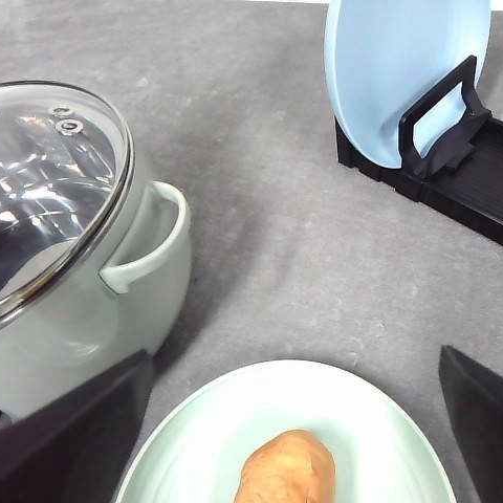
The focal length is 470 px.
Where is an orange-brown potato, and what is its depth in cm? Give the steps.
Position in the image: (290, 471)
Edge pixels: (243, 466), (333, 466)
Size in pixels = 333 - 243 = 90 px
Actual size ≈ 5.1 cm
Distance = focal length × actual size / size in pixels = 470 × 5.1 / 90 = 26.6 cm
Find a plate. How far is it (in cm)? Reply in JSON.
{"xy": [190, 461], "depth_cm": 31.2}
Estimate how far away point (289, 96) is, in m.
0.540
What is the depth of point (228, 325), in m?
0.376
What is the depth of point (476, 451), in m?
0.105
